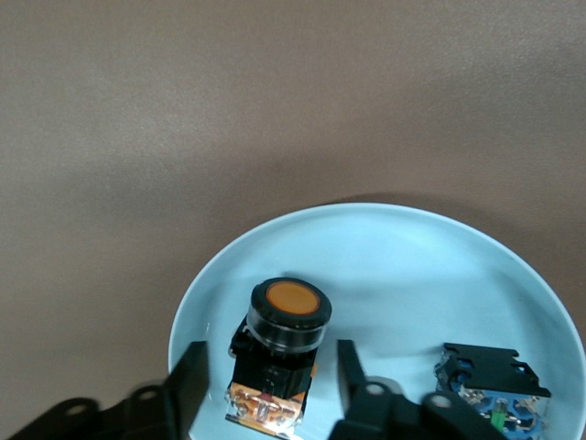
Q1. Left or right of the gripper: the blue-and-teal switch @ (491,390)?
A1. Right

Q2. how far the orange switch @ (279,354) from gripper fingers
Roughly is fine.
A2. 2 cm

